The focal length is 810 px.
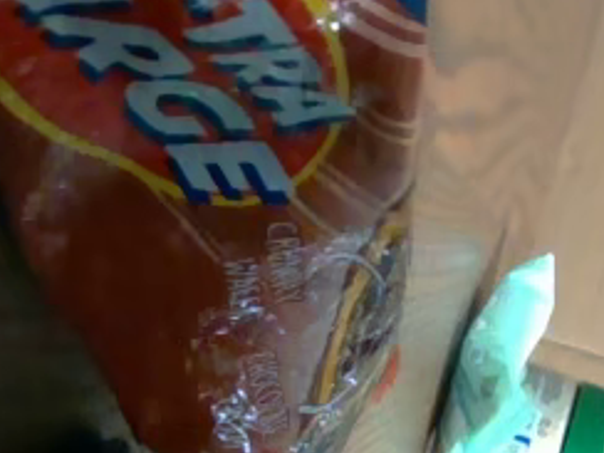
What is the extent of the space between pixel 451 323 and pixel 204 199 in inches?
10.77

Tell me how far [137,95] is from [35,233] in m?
0.016

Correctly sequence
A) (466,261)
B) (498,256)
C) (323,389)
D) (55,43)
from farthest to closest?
(498,256) > (466,261) > (323,389) > (55,43)

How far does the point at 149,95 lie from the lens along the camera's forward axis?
0.063 m

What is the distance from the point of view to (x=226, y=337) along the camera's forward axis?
0.253ft

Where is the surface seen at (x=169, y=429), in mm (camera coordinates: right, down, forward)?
(-13, 20, 81)

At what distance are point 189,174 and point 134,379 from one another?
0.022 meters

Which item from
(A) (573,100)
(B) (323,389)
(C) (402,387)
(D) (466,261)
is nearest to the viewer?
(B) (323,389)

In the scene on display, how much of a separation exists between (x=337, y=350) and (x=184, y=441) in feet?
0.059

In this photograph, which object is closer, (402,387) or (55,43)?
(55,43)

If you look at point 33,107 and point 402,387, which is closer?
point 33,107

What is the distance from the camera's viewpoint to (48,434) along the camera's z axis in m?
0.087

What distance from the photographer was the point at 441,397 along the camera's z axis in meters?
0.372

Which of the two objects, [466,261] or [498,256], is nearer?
[466,261]

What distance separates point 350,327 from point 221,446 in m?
0.018

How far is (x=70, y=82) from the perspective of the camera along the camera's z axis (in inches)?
2.40

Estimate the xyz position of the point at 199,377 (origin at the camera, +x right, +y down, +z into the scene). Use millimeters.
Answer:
(-9, 14, 78)

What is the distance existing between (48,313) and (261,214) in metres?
0.025

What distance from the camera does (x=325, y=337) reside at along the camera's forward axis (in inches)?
3.28

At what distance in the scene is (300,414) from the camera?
3.40 inches

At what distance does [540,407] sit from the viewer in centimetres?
44.8

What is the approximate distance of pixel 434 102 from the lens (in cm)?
19.3

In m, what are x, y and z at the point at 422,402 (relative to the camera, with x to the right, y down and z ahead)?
(0.049, 0.070, 0.322)
